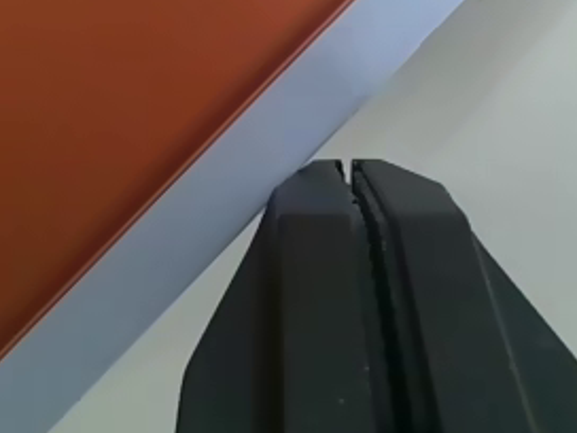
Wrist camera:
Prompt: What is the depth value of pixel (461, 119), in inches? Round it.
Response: Around 5 in

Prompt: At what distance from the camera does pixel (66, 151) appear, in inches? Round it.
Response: Around 4 in

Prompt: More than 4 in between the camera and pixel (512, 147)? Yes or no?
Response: Yes

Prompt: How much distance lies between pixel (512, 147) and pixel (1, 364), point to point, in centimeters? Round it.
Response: Around 9 cm

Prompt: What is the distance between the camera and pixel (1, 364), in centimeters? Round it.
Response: Around 9 cm

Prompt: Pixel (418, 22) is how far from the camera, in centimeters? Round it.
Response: Around 10 cm

